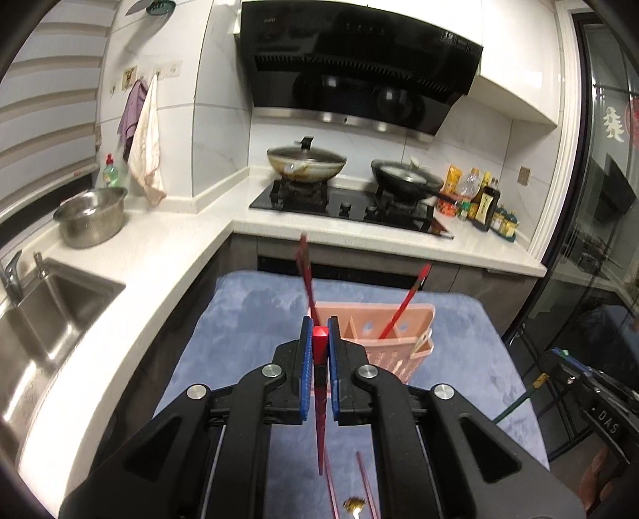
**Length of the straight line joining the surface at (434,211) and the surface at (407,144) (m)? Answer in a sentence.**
My estimate is 0.374m.

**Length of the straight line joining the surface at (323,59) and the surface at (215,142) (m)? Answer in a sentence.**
My estimate is 0.524m.

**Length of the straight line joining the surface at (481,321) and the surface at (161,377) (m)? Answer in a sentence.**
My estimate is 0.768m.

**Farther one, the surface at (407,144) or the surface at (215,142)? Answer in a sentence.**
It would be the surface at (407,144).

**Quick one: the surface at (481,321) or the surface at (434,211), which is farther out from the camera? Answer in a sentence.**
The more distant is the surface at (434,211).

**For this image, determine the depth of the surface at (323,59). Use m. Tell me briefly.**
Approximately 0.716m.

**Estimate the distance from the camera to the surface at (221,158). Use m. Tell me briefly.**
Close to 0.853m.

